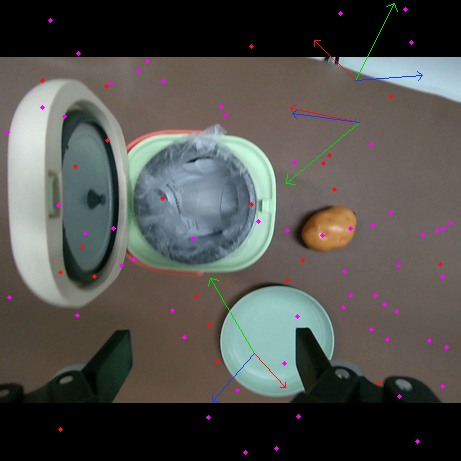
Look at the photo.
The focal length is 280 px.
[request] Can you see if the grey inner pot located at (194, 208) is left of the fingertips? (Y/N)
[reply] Y
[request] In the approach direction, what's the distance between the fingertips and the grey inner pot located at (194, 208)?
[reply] Approximately 0.171 m
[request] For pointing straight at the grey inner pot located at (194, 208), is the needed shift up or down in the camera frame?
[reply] Up
